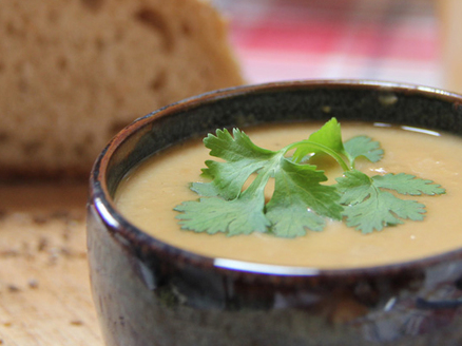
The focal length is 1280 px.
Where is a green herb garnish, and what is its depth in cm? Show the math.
Location: (297, 188)
Opposite edges: (190, 188), (443, 188)
Span in pixels = 443 − 190 = 253 px
Real span ≈ 5.9 cm
Distance from the camera = focal length × real span ÷ span in pixels = 1280 × 5.9 ÷ 253 = 29.8 cm
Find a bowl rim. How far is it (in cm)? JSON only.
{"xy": [269, 269], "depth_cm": 25.4}
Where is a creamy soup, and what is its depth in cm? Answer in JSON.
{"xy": [340, 243], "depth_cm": 28.2}
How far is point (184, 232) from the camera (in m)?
0.29
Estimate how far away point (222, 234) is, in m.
0.29
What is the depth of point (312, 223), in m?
0.29
